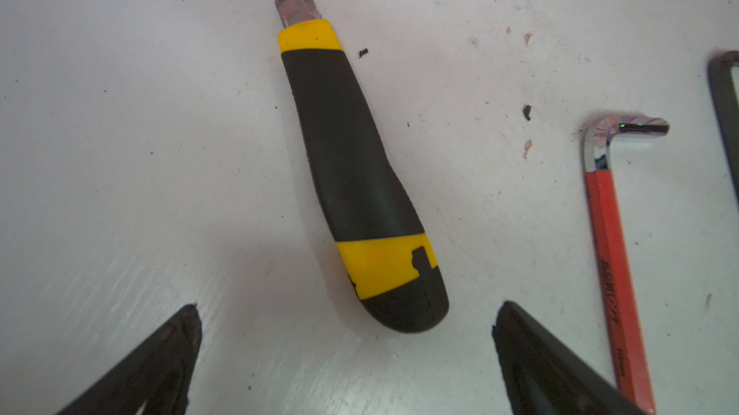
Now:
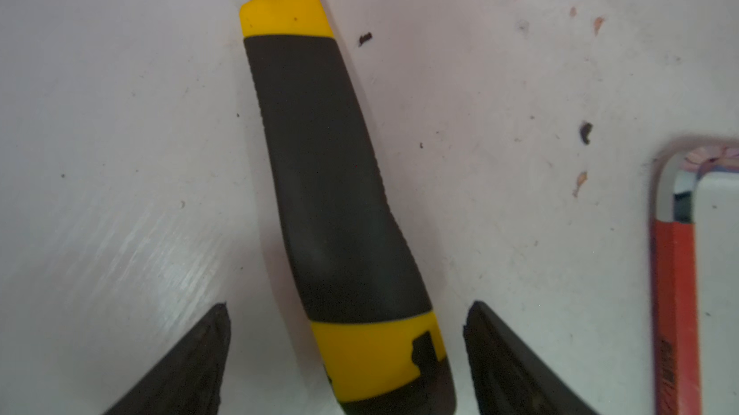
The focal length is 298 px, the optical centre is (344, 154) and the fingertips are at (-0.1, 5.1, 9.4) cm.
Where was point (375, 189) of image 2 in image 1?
[378, 148]
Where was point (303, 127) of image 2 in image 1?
[326, 107]
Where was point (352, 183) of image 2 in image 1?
[362, 143]
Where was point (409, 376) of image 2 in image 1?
[411, 276]
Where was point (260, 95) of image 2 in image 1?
[294, 90]
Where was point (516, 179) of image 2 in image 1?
[479, 146]
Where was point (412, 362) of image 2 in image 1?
[413, 267]
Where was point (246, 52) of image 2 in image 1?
[283, 62]
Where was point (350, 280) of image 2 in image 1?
[364, 209]
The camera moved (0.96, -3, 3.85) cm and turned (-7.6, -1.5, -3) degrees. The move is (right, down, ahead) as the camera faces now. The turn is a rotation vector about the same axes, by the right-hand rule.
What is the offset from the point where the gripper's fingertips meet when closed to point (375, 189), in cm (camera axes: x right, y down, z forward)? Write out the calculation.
Same point in image 1: (378, 148)
Lens distortion: small
Without the rotation = (378, 148) rotated by (7.6, 1.5, 3) degrees = (388, 110)
Disparity in y = 110 − 189 = -79 px
Pixels from centre = 110 − 154 = -44 px
Depth = (focal length × move down − pixels from centre × move ahead) / disparity = (298 × (-3) − (-44) × 3.85) / (-79) = (-894 − (-169.4)) / (-79) = -724.6 / (-79) = 9.2 cm
Right of the camera = (x − centre x) × depth / focal length = (375 − 344) × 9.2 / 298 = 1.0 cm
Down from the camera = (y − centre y) × depth / focal length = (189 − 154) × 9.2 / 298 = 1.1 cm
From the fingertips = (right, down, depth) − fingertips = (1.0, 1.1, 9.2) − (-0.1, 5.1, 9.4) = (1.1, -4.0, -0.2) cm
Between the fingers? no
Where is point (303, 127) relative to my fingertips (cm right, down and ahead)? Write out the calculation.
Same point in image 1: (326, 107)
Lens distortion: small
Without the rotation = (326, 107) rotated by (7.6, 1.5, 3) degrees = (337, 65)
Disparity in y = 65 − 127 = -62 px
Pixels from centre = 65 − 154 = -89 px
Depth = (focal length × move down − pixels from centre × move ahead) / disparity = (298 × (-3) − (-89) × 3.85) / (-62) = (-894 − (-342.65)) / (-62) = -551.35 / (-62) = 8.9 cm
Right of the camera = (x − centre x) × depth / focal length = (303 − 344) × 8.9 / 298 = -1.2 cm
Down from the camera = (y − centre y) × depth / focal length = (127 − 154) × 8.9 / 298 = -0.8 cm
From the fingertips = (right, down, depth) − fingertips = (-1.2, -0.8, 8.9) − (-0.1, 5.1, 9.4) = (-1.1, -5.9, -0.5) cm
Between the fingers? no
